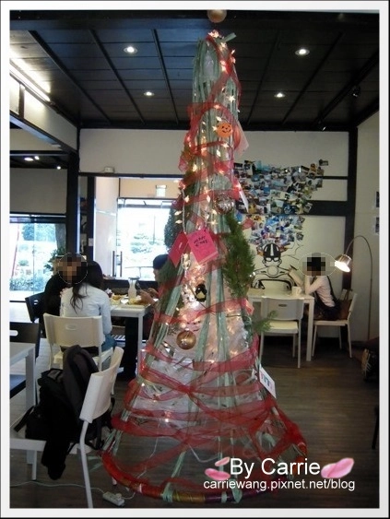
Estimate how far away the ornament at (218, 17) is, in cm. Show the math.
Edges: (207, 15), (226, 15)
Physical size ≈ 12.2 cm
Size in pixels = 226 - 207 = 19 px
Focal length ≈ 420 px
Depth = focal length · physical size / size in pixels = 420 · 12.2 / 19 = 269.7 cm
